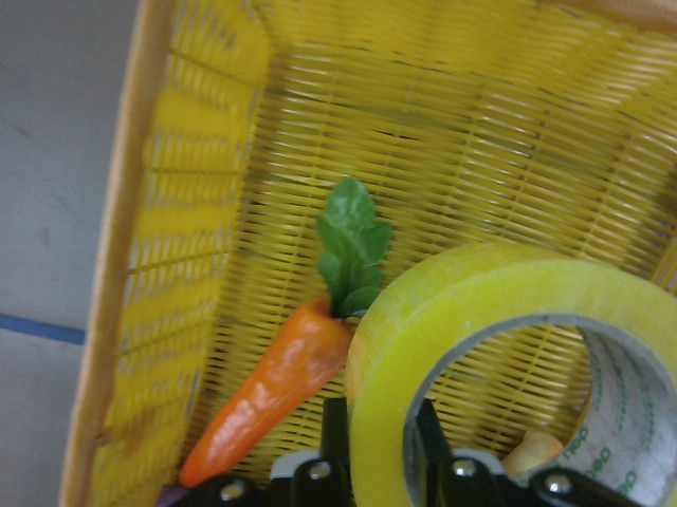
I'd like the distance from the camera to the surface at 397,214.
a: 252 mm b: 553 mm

a: 252 mm

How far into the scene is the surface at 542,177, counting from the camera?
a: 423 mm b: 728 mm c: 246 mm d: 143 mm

c: 246 mm

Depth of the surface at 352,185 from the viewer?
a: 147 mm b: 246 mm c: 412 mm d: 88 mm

b: 246 mm

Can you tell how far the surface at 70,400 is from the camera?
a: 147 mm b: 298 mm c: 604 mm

b: 298 mm

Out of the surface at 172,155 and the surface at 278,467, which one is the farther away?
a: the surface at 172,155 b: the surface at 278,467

a: the surface at 172,155

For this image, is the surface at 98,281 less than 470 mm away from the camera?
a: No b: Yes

b: Yes

